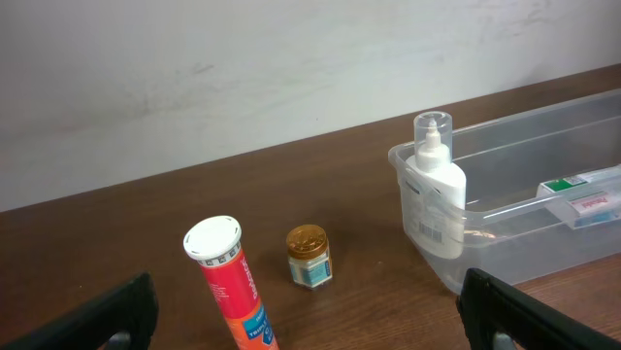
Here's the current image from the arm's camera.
If x were measured rightward from the left edge, which of the white cap located at (214,234) and the image centre would have the higher x, the centre or the object?
The centre
If the white cap located at (214,234) were shoved to the left across the picture, would it head toward the middle or the edge?
The edge
